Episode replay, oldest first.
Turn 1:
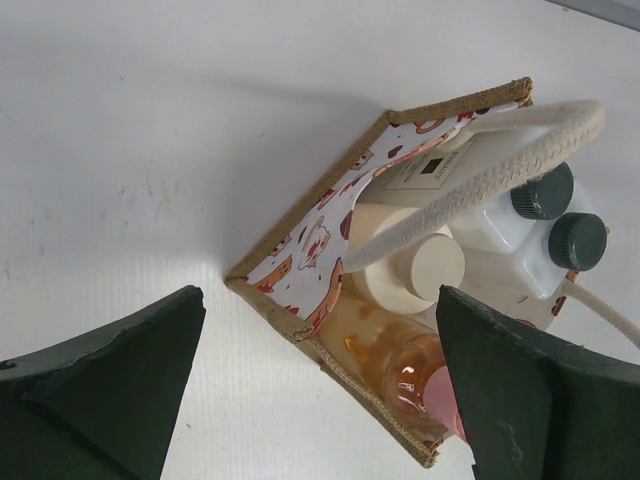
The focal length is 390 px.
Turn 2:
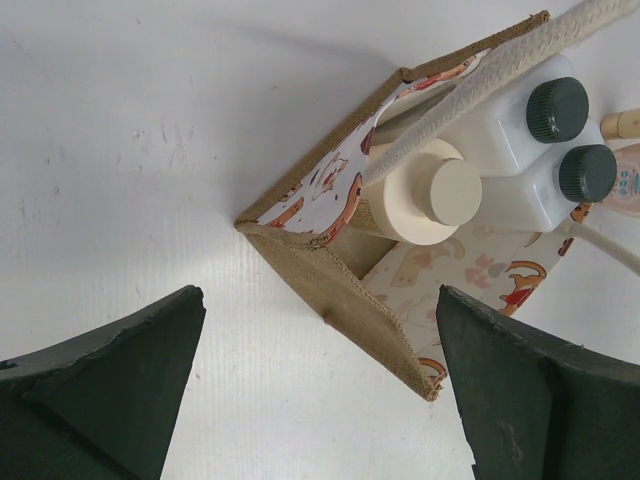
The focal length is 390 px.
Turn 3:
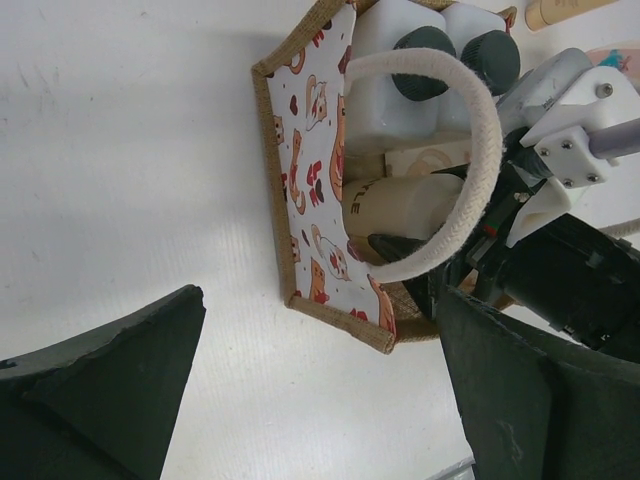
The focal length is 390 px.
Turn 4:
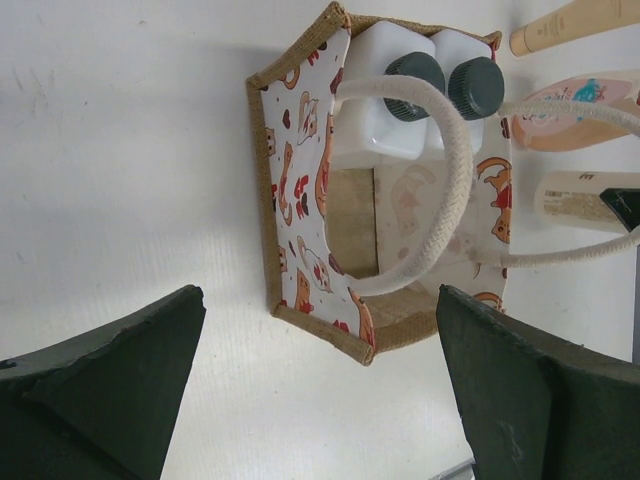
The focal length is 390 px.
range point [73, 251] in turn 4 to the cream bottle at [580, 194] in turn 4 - 521 mm
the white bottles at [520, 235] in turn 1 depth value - 231 mm
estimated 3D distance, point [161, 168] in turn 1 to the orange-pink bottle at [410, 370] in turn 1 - 232 mm
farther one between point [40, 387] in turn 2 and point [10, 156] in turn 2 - point [10, 156] in turn 2
